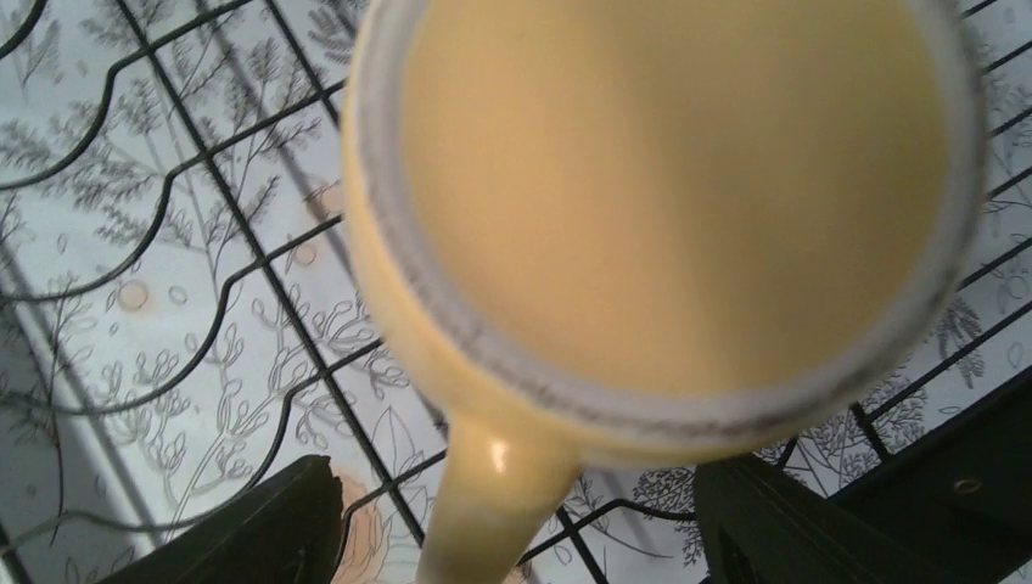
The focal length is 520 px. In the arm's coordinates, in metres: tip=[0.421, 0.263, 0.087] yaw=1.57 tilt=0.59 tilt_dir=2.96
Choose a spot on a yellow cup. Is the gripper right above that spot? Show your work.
Yellow cup: pixel (718, 419)
Going straight down, the gripper lands at: (505, 433)
Offset right in the picture ≈ 0.010 m
Offset up in the picture ≈ 0.017 m
Picture right, in the arm's axes = (cos(yaw), sin(yaw)) = (cos(1.57), sin(1.57)) = (0.001, 1.000)
Picture up, in the arm's axes = (-sin(yaw), cos(yaw)) = (-1.000, 0.001)
Move = offset right × picture right + offset up × picture up = 0.010 × (0.001, 1.000) + 0.017 × (-1.000, 0.001) = (-0.017, 0.010) m
Target = tip + move = (0.421, 0.263) + (-0.017, 0.010) = (0.404, 0.273) m
Distance to move = √((-0.017)² + 0.010²) = 0.01972 m
Lined up (within 0.02 m)? 0.01972 < 0.02, so yes
